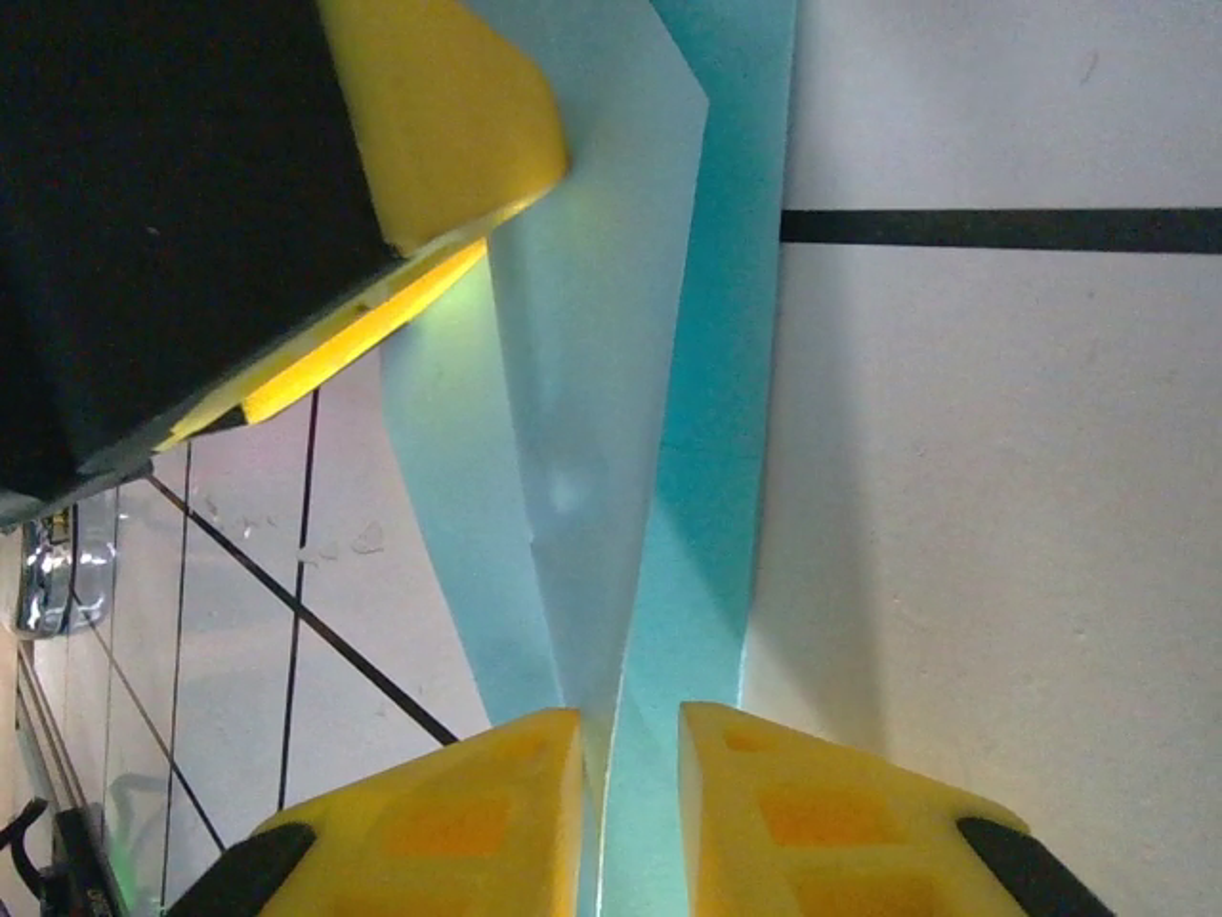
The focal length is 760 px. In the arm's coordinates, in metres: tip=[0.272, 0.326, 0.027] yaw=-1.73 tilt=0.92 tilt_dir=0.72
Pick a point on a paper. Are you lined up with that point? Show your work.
Paper: pixel (667, 482)
Where the gripper would land if lowered straight down: (708, 719)
Gap right in the image ~ -0.003 m
Gap up in the image ~ 0.033 m
Image right, in the arm's axes = (cos(yaw), sin(yaw)) = (cos(-1.73), sin(-1.73)) = (-0.159, -0.987)
Image up, in the arm's axes = (-sin(yaw), cos(yaw)) = (0.987, -0.159)
Move = gap right * image right + gap up * image up = -0.003 * (-0.159, -0.987) + 0.033 * (0.987, -0.159) = (0.033, -0.002) m
Target = tip + move = (0.272, 0.326) + (0.033, -0.002) = (0.305, 0.324) m
Distance to move = sqrt(0.033**2 + (-0.002)**2) = 0.033 m
Lined up (within 0.02 m)? 0.033 >= 0.02, so no
